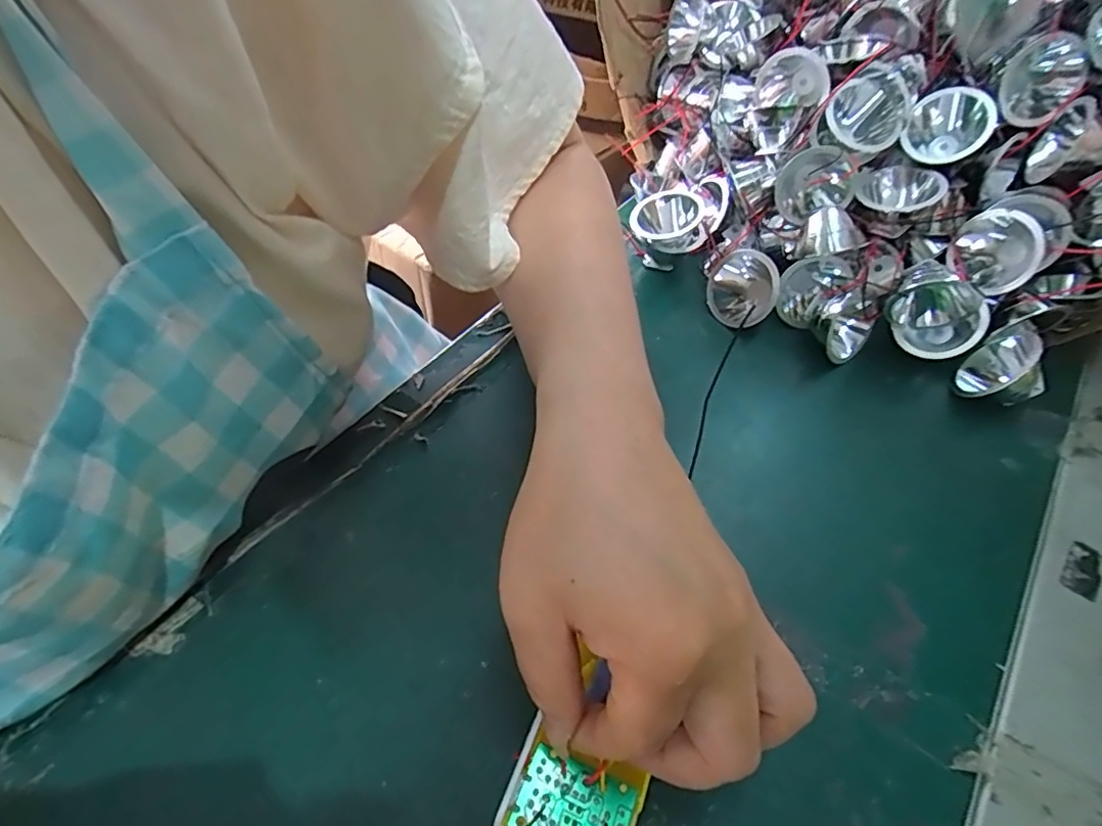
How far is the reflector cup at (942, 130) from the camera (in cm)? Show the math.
Opposite edges: (906, 125), (998, 125)
True span ≈ 5.3 cm
Span in pixels = 998 − 906 = 92 px
Focal length ≈ 580 px
Distance = focal length × true span / span in pixels = 580 × 5.3 / 92 = 33.4 cm
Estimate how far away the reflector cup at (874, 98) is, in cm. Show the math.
Opposite edges: (827, 103), (915, 103)
True span ≈ 4.9 cm
Span in pixels = 915 − 827 = 88 px
Distance = focal length × true span / span in pixels = 580 × 4.9 / 88 = 32.3 cm
